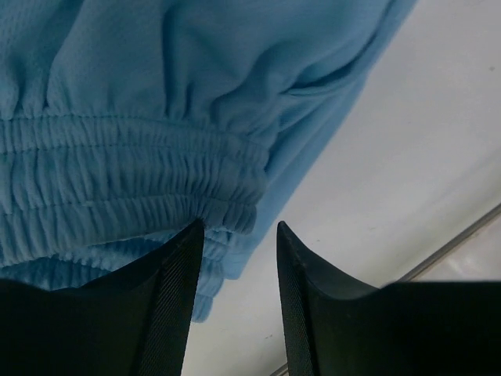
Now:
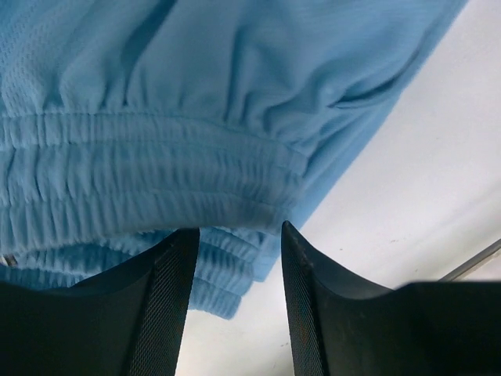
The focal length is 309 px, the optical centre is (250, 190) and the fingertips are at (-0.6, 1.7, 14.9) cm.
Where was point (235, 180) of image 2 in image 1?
[182, 179]
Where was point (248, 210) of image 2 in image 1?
[199, 208]
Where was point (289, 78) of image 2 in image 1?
[231, 66]
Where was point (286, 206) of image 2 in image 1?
[244, 200]
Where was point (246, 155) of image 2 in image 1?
[194, 151]
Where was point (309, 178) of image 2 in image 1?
[274, 170]
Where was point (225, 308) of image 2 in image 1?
[195, 311]
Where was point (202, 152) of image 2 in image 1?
[141, 153]
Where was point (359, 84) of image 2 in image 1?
[312, 68]
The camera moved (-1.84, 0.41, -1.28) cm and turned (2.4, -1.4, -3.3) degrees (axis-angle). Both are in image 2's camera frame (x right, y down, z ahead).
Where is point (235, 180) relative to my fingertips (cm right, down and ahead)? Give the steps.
Match in image 1: (182, 179)
Lens distortion: small
With the camera's turn undone = (182, 179) rotated by (-2.4, 1.4, 3.3) degrees = (190, 188)
Disparity in x = 190 - 235 = -45 px
Pixels from centre = 190 - 250 = -60 px
Depth = (focal length · move right - pixels from centre · move ahead) / disparity = (309 · (-1.84) - (-60) · (-1.28)) / (-45) = (-568.56 - 76.8) / (-45) = -645.36 / (-45) = 14.3 cm
Right of the camera = (x - centre x) · depth / focal length = (235 - 250) · 14.3 / 309 = -0.7 cm
Down from the camera = (y - centre y) · depth / focal length = (180 - 190) · 14.3 / 309 = -0.5 cm
Offset = (right, down, depth) - fingertips = (-0.7, -0.5, 14.3) - (-0.6, 1.7, 14.9) = (-0.1, -2.2, -0.6) cm
If I closed now, would that point be between the fingertips? maybe
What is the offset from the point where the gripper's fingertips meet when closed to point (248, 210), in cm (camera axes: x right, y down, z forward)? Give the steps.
Match in image 1: (199, 208)
Lens distortion: small
With the camera's turn undone = (199, 208) rotated by (-2.4, 1.4, 3.3) degrees = (205, 218)
Disparity in x = 205 - 248 = -43 px
Pixels from centre = 205 - 250 = -45 px
Depth = (focal length · move right - pixels from centre · move ahead) / disparity = (309 · (-1.84) - (-45) · (-1.28)) / (-43) = (-568.56 - 57.6) / (-43) = -626.16 / (-43) = 14.6 cm
Right of the camera = (x - centre x) · depth / focal length = (248 - 250) · 14.6 / 309 = -0.1 cm
Down from the camera = (y - centre y) · depth / focal length = (210 - 190) · 14.6 / 309 = 0.9 cm
Offset = (right, down, depth) - fingertips = (-0.1, 0.9, 14.6) - (-0.6, 1.7, 14.9) = (0.5, -0.8, -0.3) cm
If I closed now, would that point be between the fingertips? yes
